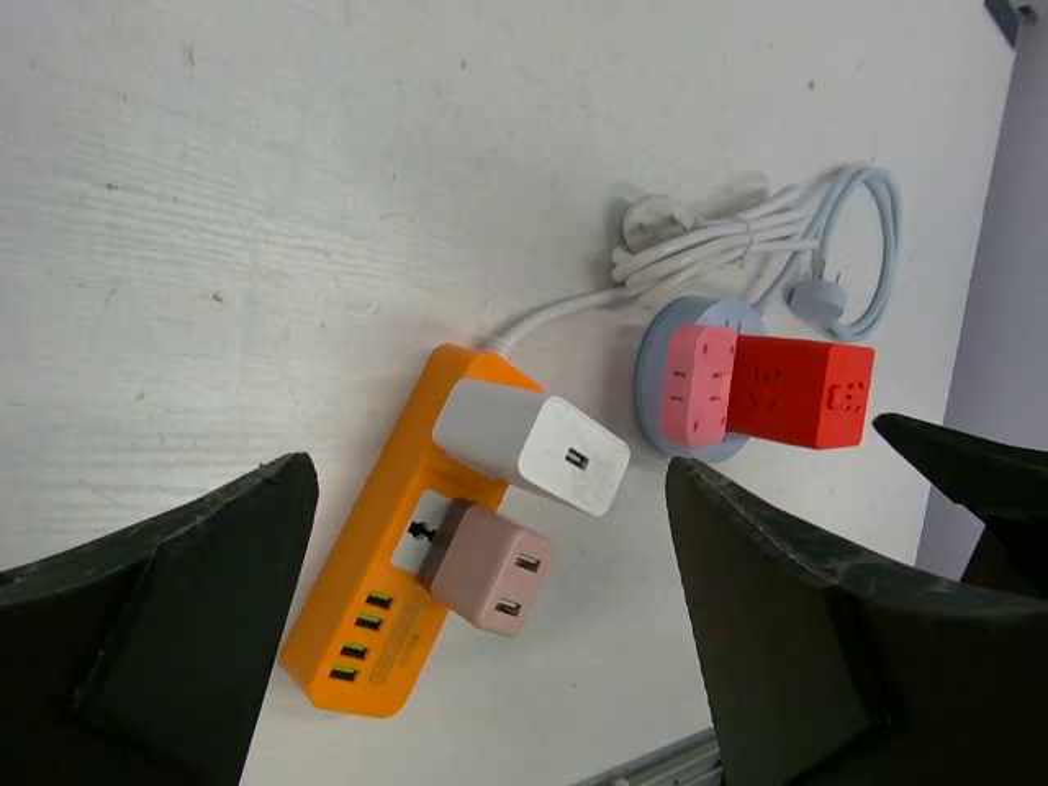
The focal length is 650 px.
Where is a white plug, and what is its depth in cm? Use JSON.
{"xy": [526, 438], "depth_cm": 22.1}
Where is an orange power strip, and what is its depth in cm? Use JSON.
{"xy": [365, 631], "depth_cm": 25.7}
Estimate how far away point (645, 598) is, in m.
0.420
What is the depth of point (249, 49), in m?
0.227
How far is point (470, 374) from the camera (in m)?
0.268
